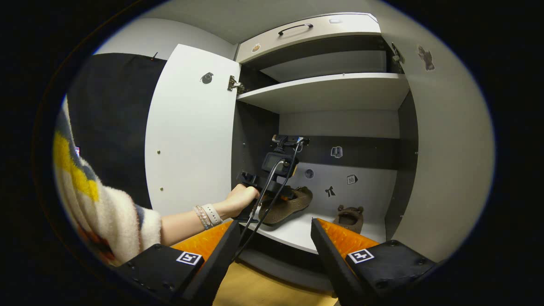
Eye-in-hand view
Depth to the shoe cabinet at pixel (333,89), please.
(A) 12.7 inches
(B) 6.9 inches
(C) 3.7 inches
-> A
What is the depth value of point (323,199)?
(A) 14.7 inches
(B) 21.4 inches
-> B
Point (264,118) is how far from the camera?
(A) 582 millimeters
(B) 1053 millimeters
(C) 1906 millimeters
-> A
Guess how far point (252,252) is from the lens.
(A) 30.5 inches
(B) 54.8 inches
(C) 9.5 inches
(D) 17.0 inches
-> D
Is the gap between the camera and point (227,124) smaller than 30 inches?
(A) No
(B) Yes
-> B
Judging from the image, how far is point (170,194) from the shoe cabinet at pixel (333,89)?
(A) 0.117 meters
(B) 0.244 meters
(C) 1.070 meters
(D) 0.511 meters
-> D
